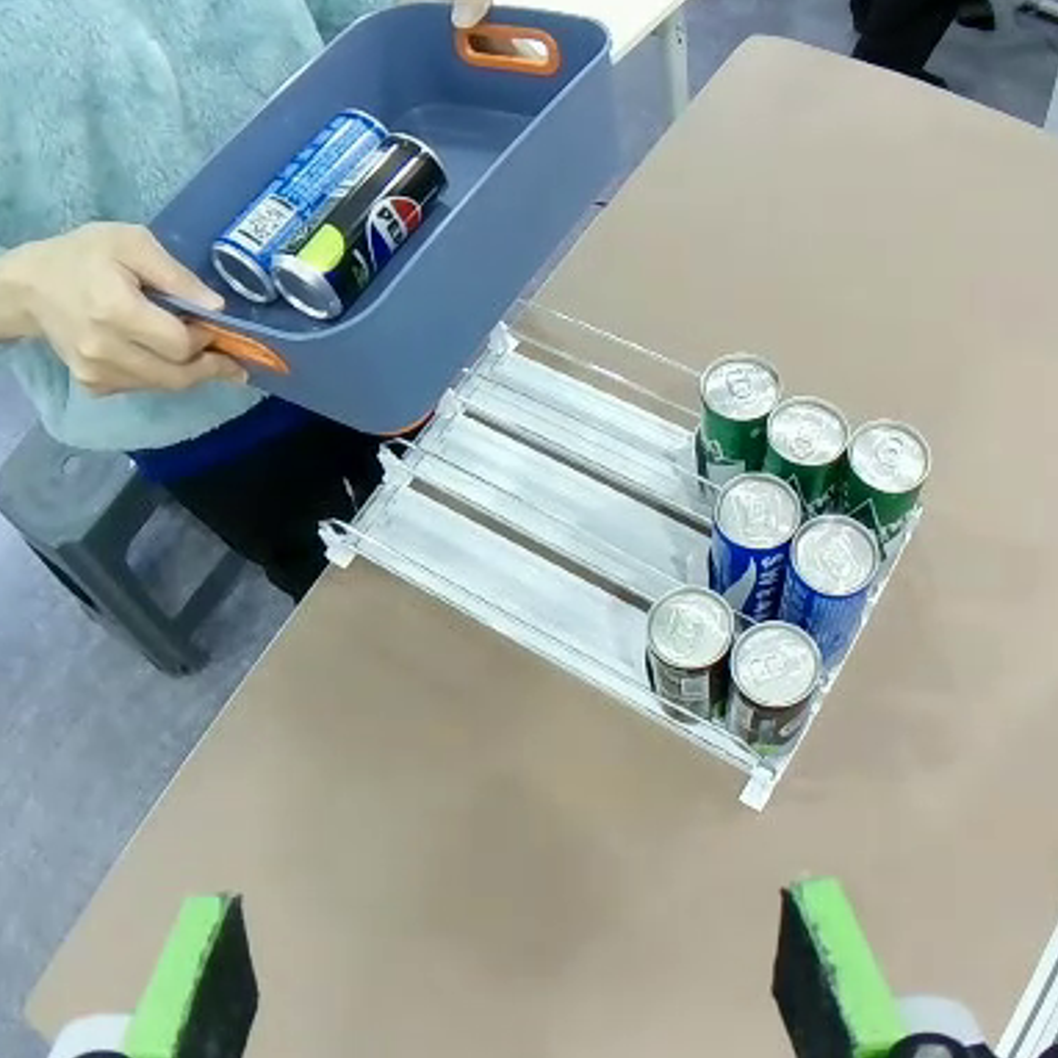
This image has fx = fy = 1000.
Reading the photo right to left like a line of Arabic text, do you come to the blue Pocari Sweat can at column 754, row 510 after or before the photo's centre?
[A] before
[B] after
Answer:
A
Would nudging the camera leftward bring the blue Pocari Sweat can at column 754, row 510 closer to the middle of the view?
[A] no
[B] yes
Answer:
A
